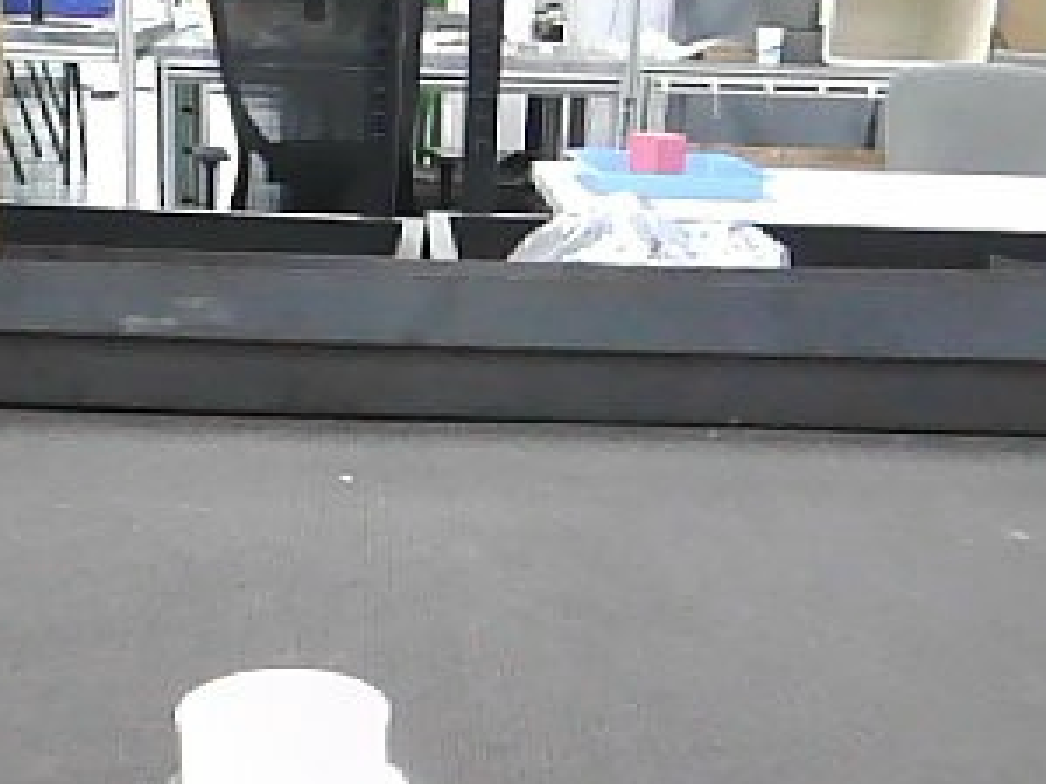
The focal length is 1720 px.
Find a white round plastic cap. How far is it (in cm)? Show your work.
Location: (285, 747)
Edge pixels: (178, 765), (388, 756)
Span in the image = sqrt((388 - 178)**2 + (765 - 756)**2) = 210 px
Real span ~ 3.9 cm
Depth = focal length * real span / span in the image = 1720 * 3.9 / 210 = 31.9 cm
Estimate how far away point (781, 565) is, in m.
0.71
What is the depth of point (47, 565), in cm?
68.3
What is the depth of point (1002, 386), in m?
0.98
